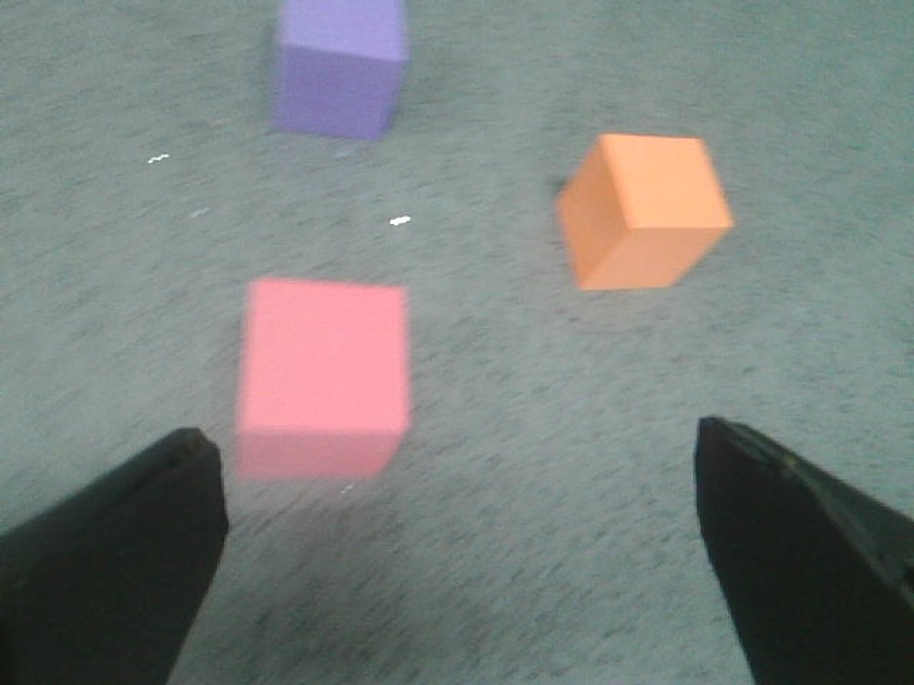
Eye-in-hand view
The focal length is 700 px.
- A box must be placed so both the orange cube at <643, 207> and the purple cube at <344, 50> are to its right in the image. Which one should it sit just beside, the orange cube at <643, 207> or the purple cube at <344, 50>?
- The purple cube
- If the frame stays fixed, which way must the picture move to put the orange cube at <643, 207> in the centre, left or right?
- Left
- A scan reads the image's pixels row by row starting from the top. Which does it reach first, the purple cube at <344, 50> or the orange cube at <643, 207>?
- The purple cube
